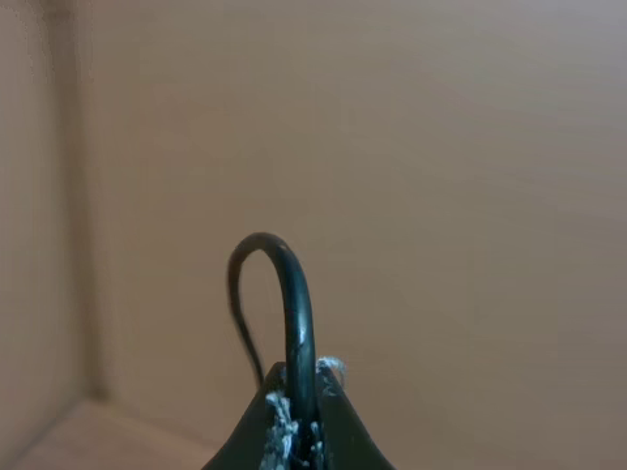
1. What is the direct line distance between the surface at x=63, y=193 and the surface at x=210, y=212?
About 26.9 centimeters.
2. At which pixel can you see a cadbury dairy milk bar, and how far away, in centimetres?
This photo doesn't show any cadbury dairy milk bar.
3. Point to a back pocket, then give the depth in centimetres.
I can't tell, because I don't see any back pocket.
4. Is the plain beige wall @ x=476, y=156 less than 92 centimeters from the camera?
Yes.
5. What distance separates the surface at x=5, y=78 from the camera?
About 54.5 centimeters.
